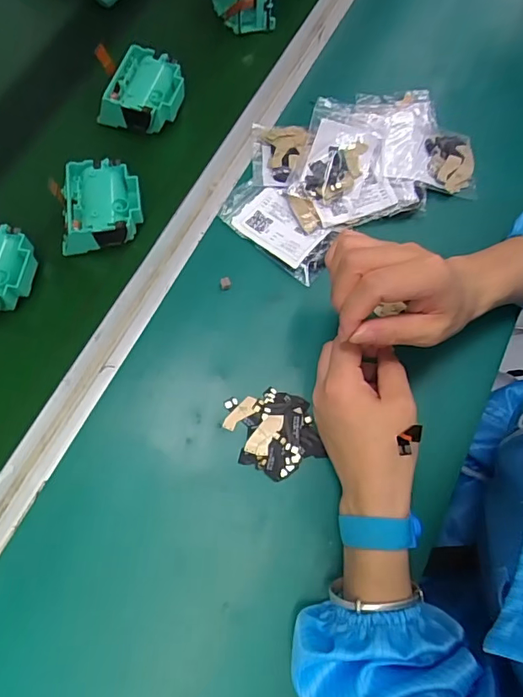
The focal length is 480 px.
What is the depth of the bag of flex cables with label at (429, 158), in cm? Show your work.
Endpoints: (386, 161), (475, 161)
Physical size ≈ 9.0 cm
Apparent size = 475 - 386 = 89 px
Depth = focal length × physical size / apparent size = 480 × 9.0 / 89 = 48.5 cm
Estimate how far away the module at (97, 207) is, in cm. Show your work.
Endpoints: (86, 160), (86, 253)
Physical size ≈ 8.8 cm
Apparent size = 253 - 160 = 93 px
Depth = focal length × physical size / apparent size = 480 × 8.8 / 93 = 45.4 cm
